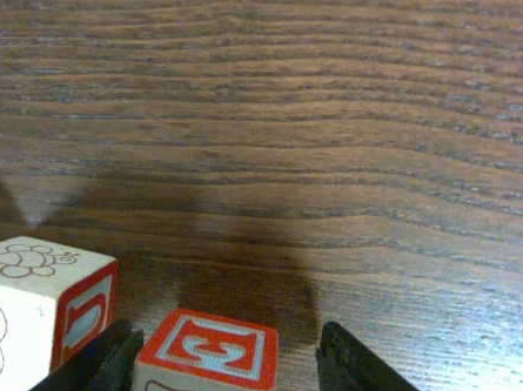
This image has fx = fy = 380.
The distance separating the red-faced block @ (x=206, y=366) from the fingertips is 0.7 inches.
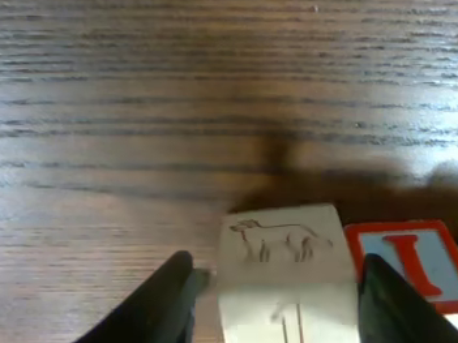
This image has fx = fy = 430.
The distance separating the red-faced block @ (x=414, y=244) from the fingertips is 1.5 inches.
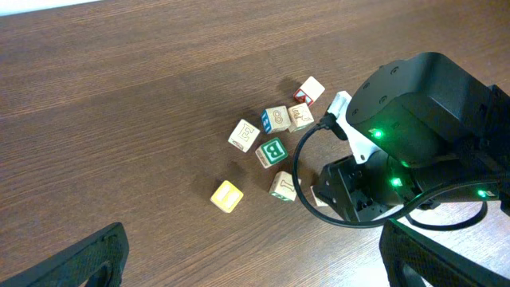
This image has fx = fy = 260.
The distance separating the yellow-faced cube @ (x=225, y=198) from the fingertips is 9.1 inches.
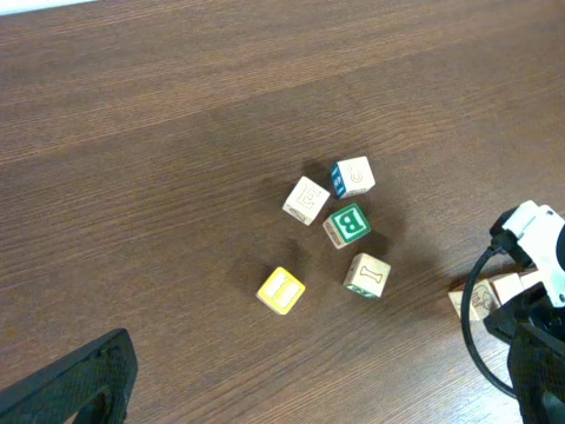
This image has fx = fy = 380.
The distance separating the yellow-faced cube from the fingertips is 9.1 inches.
